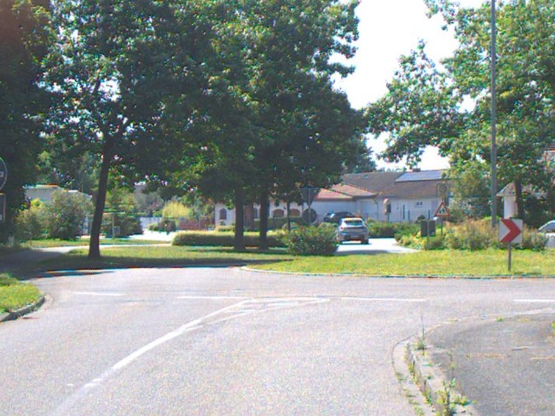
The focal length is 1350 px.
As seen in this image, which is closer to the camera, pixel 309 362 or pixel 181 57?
pixel 309 362

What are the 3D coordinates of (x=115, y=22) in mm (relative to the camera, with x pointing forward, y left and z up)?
(42204, 5068, 5550)

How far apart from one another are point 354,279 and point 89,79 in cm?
1466

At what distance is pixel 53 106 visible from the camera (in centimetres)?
4260

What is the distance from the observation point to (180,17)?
46725 millimetres

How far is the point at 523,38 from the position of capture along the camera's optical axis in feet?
181

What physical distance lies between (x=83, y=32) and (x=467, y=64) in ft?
80.1

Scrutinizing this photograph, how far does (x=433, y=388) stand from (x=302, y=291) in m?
15.6

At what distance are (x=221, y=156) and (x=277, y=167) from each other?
12405 millimetres

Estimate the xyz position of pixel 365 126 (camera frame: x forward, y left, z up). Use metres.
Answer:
(57.92, -3.74, 3.31)

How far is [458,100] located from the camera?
64184 millimetres

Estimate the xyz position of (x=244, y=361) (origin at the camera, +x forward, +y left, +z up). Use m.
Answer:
(14.67, 0.36, -1.59)

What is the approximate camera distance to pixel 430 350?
1481 centimetres

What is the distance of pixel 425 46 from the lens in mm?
61251

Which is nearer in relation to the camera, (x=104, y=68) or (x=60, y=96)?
(x=104, y=68)

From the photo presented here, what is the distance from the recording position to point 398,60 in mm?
60901

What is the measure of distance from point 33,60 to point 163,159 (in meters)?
5.40

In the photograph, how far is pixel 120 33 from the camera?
143ft

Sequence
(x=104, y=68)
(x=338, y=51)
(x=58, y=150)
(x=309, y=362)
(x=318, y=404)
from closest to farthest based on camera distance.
(x=318, y=404) < (x=309, y=362) < (x=104, y=68) < (x=58, y=150) < (x=338, y=51)

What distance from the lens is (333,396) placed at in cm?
1192

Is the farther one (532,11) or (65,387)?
(532,11)

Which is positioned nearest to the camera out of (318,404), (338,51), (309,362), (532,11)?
(318,404)

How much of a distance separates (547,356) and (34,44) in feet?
91.7
